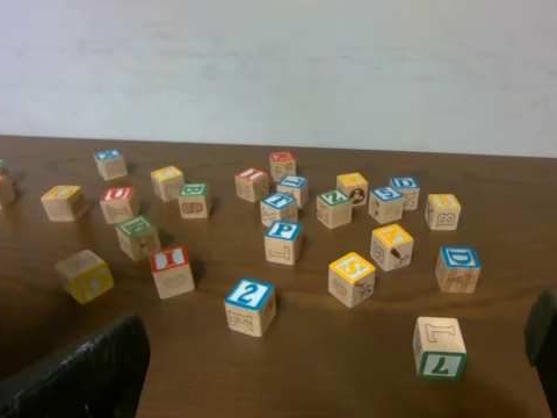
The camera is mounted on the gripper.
Which horizontal direction in the image must a gripper holding the yellow-topped cube near (351, 271) go to deliver it to the green-edged block near (443, 364), right or left?
Answer:
right
To grab the yellow-topped cube near (351, 271) from the side while staying clear of the green-edged block near (443, 364), approach from its left or right side, camera's view?
Answer:
left
In a sideways sweep starting at the far right edge of the camera view, does the gripper line up with the yellow-faced cube near (391, 244) before or after its current spot?
Answer:
before
